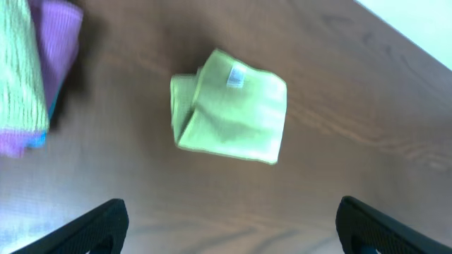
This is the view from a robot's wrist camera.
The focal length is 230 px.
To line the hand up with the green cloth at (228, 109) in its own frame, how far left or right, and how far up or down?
Right 1 mm, then down 38 mm.
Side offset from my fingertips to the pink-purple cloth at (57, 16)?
Left 141 mm.
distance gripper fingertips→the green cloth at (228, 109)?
209 mm.
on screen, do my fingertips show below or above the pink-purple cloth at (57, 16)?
Below.
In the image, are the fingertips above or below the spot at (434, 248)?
Above.
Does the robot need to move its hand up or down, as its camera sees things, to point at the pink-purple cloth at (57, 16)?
Up.
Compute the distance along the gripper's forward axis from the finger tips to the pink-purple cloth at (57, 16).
138 mm.
